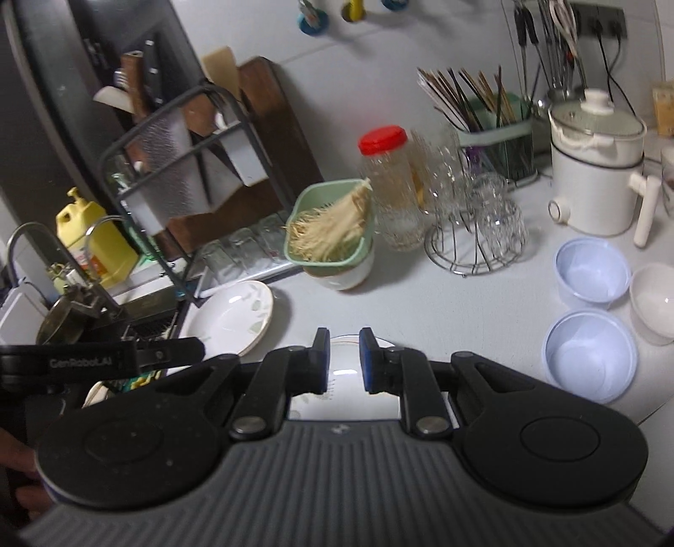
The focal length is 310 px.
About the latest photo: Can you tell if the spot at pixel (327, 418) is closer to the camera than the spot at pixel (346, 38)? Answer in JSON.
{"answer": true}
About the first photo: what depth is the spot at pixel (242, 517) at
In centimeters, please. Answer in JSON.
{"answer_cm": 3.2}
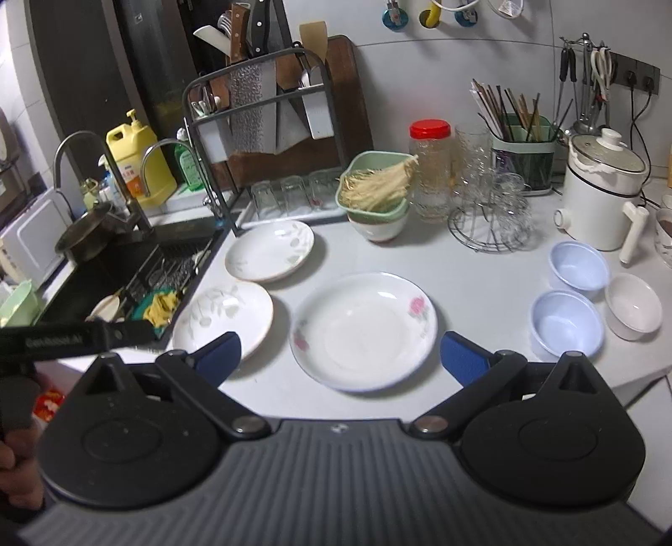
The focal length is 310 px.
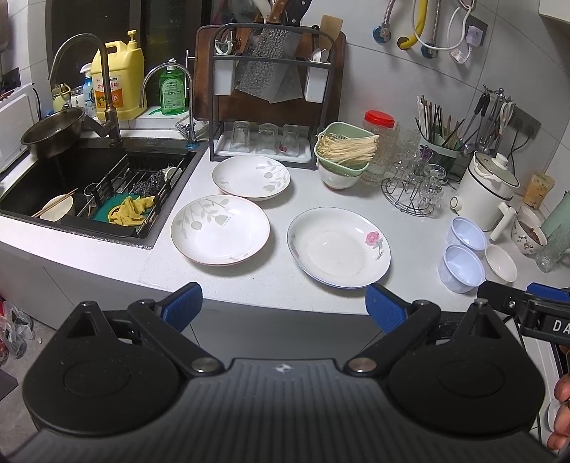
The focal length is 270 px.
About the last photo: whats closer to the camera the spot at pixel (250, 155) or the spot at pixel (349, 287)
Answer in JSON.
{"answer": "spot at pixel (349, 287)"}
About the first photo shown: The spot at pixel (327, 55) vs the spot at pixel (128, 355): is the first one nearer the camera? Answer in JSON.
{"answer": false}
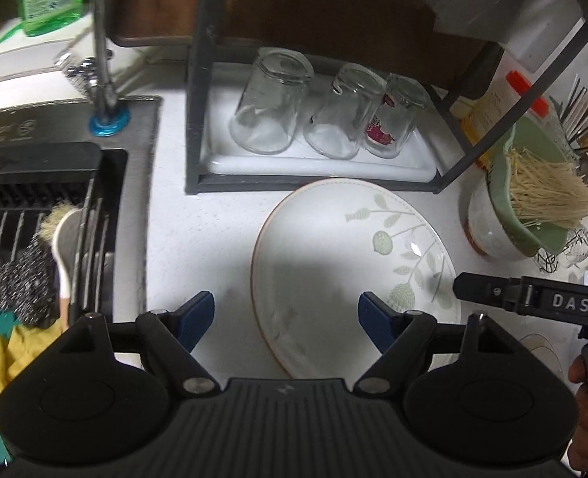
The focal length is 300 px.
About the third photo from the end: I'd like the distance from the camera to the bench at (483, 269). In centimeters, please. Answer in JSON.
{"answer_cm": 49.3}
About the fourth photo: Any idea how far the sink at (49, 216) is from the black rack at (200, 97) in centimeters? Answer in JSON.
{"answer_cm": 19.8}
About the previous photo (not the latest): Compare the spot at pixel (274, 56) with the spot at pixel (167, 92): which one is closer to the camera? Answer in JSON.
{"answer": "spot at pixel (274, 56)"}
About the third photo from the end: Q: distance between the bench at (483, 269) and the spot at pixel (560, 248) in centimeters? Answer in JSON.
{"answer_cm": 14.7}
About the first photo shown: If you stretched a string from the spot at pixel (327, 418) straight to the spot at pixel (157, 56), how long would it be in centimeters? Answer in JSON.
{"answer_cm": 54.9}
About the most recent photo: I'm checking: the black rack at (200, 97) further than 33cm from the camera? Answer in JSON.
{"answer": false}
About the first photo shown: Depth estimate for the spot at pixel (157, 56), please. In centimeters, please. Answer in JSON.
{"answer_cm": 32.5}
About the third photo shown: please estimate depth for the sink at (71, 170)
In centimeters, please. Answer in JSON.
{"answer_cm": 76.6}
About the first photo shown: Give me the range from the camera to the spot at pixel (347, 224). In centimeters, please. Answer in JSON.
{"answer_cm": 41.1}
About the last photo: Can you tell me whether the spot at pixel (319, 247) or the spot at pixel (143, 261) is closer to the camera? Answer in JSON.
{"answer": "spot at pixel (143, 261)"}
